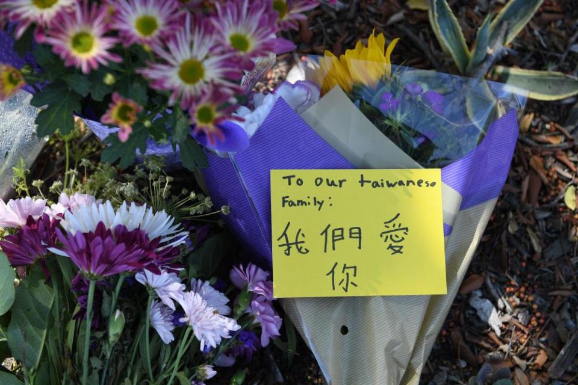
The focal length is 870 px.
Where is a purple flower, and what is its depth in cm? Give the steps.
Position in the image: (106, 249)
Endpoints: (61, 249), (153, 252)
Size in the image = √((153 − 61)² + (252 − 249)²) = 92 px
True size ≈ 6.7 cm
Distance from the camera = focal length × true size / size in the image = 870 × 6.7 / 92 = 63.4 cm
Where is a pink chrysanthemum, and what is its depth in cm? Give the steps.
Position in the image: (191, 65)
Endpoints: (138, 70), (234, 64)
Size in the image = √((234 − 138)² + (70 − 64)²) = 96 px
True size ≈ 6.3 cm
Distance from the camera = focal length × true size / size in the image = 870 × 6.3 / 96 = 57.1 cm
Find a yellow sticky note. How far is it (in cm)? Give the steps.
Position in the image: (356, 233)
Endpoints: (272, 231), (443, 234)
Size in the image = √((443 − 272)² + (234 − 231)²) = 171 px
True size ≈ 14.9 cm
Distance from the camera = focal length × true size / size in the image = 870 × 14.9 / 171 = 75.8 cm
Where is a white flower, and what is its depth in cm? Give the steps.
Position in the image: (127, 219)
Endpoints: (65, 213), (188, 231)
Size in the image = √((188 − 65)² + (231 − 213)²) = 124 px
True size ≈ 9.6 cm
Distance from the camera = focal length × true size / size in the image = 870 × 9.6 / 124 = 67.4 cm
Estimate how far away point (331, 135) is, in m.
0.756
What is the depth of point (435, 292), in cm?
76.0
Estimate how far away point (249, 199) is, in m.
0.764
